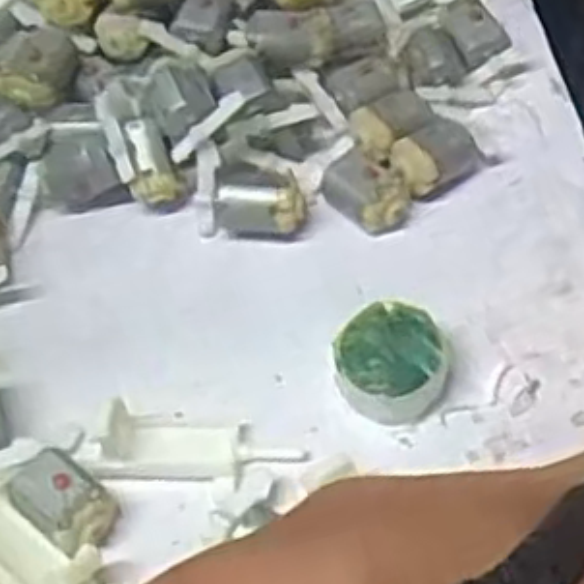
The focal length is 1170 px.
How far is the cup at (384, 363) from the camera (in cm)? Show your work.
Opposite edges: (391, 301), (391, 426)
Actual size ≈ 3.7 cm
Apparent size = 426 − 301 = 125 px
Depth = focal length × actual size / apparent size = 1170 × 3.7 / 125 = 34.6 cm
